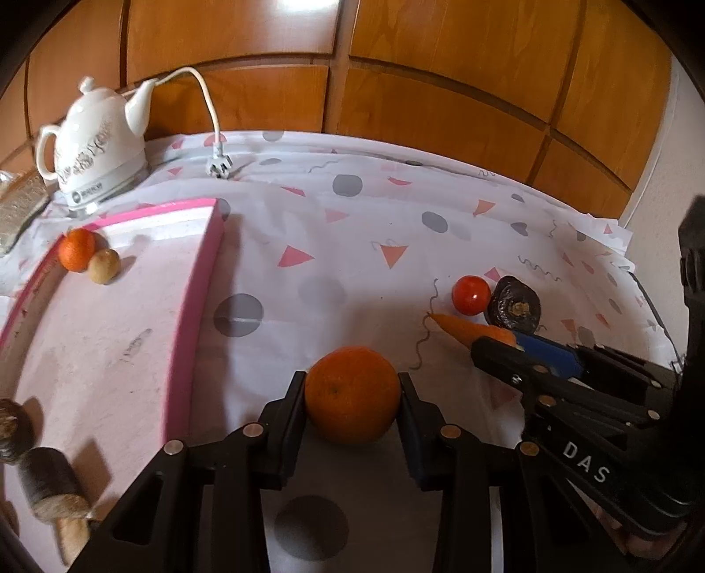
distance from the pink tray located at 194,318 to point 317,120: 359 mm
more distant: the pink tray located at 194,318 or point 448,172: point 448,172
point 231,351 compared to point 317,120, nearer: point 231,351
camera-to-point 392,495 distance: 99 mm
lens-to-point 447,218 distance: 274 mm
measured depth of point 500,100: 291 mm
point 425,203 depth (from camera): 278 mm
